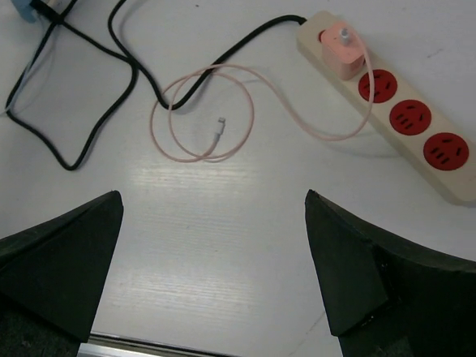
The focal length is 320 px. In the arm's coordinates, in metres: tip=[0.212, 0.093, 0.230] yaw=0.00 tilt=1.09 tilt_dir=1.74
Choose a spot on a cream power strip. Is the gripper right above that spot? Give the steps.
Cream power strip: at (435, 146)
Going straight down, the gripper lands at: (283, 213)
Error right in the image ≈ 0.150 m
Error up in the image ≈ 0.060 m
Image right, in the arm's axes = (cos(yaw), sin(yaw)) = (cos(0.00), sin(0.00)) = (1.000, 0.000)
Image up, in the arm's axes = (-sin(yaw), cos(yaw)) = (0.000, 1.000)
Move = error right × image right + error up × image up = 0.150 × (1.000, 0.000) + 0.060 × (0.000, 1.000) = (0.150, 0.060) m
New position = tip + move = (0.212, 0.093) + (0.150, 0.060) = (0.362, 0.153) m
Length of the move = √(0.150² + 0.060²) = 0.162 m
Lined up (within 0.02 m)? 0.162 ≥ 0.02, so no
